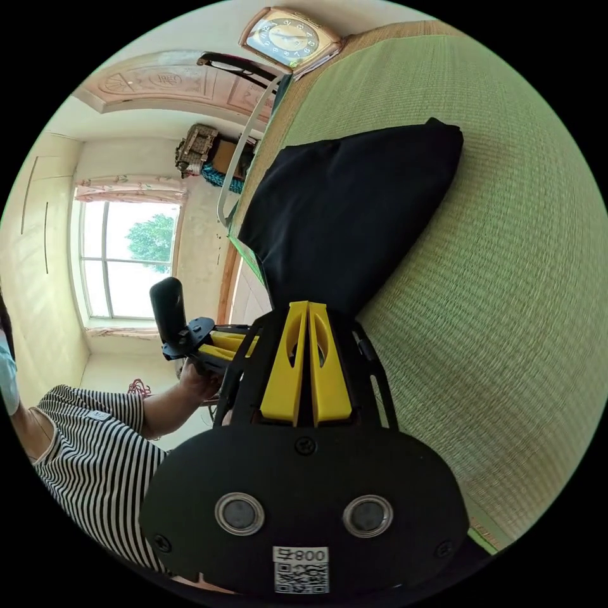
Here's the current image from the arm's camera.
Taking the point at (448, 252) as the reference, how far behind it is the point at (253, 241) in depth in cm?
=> 22.8 centimeters
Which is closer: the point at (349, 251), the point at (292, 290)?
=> the point at (349, 251)
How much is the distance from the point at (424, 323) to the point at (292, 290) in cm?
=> 17.6 centimeters
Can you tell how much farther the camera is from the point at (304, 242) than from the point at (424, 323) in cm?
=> 10.6 centimeters
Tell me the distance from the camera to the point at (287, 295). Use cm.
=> 26.2 centimeters
